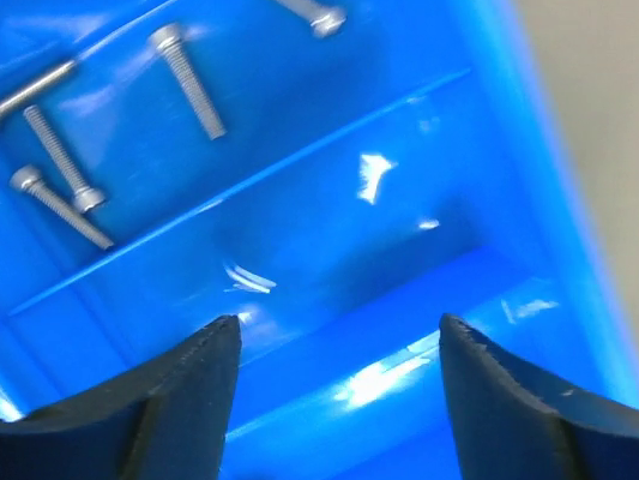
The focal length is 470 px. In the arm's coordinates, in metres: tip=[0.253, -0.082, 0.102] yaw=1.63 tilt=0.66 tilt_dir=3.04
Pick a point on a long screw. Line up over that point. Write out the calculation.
Long screw: pixel (86, 198)
Going straight down, the gripper lands at: (319, 268)
Offset right in the picture ≈ -0.101 m
Offset up in the picture ≈ 0.036 m
Picture right, in the arm's axes = (cos(yaw), sin(yaw)) = (cos(1.63), sin(1.63)) = (-0.059, 0.998)
Picture up, in the arm's axes = (-sin(yaw), cos(yaw)) = (-0.998, -0.059)
Move = offset right × picture right + offset up × picture up = -0.101 × (-0.059, 0.998) + 0.036 × (-0.998, -0.059) = (-0.030, -0.103) m
Target = tip + move = (0.253, -0.082) + (-0.030, -0.103) = (0.223, -0.185) m
Length of the move = √((-0.030)² + (-0.103)²) = 0.107 m
Already lined up (within 0.02 m)? 0.107 ≥ 0.02, so no
